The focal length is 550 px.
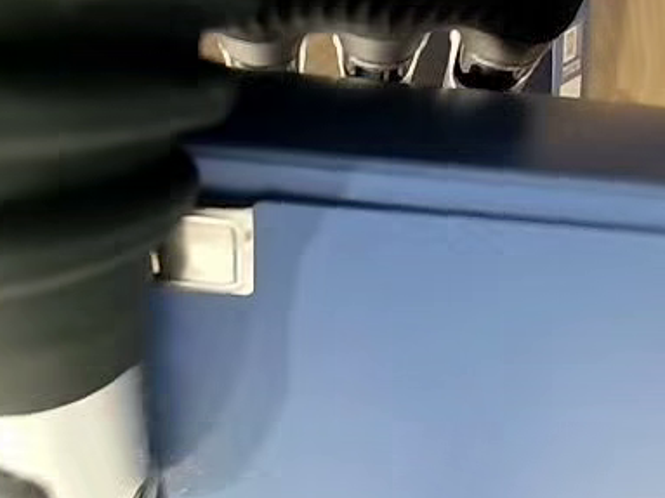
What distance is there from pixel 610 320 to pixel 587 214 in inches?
0.87

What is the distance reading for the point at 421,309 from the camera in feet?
0.33

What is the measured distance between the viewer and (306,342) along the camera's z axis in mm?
103

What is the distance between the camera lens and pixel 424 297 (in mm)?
100

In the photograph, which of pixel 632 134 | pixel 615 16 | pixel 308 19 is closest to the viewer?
pixel 308 19

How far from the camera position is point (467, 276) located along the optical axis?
99 mm

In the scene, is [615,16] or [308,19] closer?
[308,19]

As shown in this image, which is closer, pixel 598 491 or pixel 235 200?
pixel 235 200

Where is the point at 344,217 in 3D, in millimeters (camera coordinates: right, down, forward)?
(2, -5, 91)

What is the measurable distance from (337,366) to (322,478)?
0.04 metres

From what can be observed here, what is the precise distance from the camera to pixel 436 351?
0.351 feet

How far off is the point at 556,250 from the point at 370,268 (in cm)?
3.0

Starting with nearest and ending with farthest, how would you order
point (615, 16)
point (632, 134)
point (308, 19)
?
point (308, 19) → point (632, 134) → point (615, 16)

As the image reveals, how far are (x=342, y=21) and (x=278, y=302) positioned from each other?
4.6cm

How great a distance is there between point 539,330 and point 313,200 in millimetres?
49

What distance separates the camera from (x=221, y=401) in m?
0.11

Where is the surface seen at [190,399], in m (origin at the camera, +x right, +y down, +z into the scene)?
(-0.030, 0.032, 0.110)

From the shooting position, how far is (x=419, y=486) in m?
0.13

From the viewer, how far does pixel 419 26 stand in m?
0.09

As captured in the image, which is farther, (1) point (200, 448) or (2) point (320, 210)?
(1) point (200, 448)

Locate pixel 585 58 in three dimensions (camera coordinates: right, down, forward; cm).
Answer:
(21.9, -16.4, 54.2)

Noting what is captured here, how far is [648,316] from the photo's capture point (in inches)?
4.09

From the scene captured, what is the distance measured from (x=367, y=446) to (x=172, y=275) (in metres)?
0.06
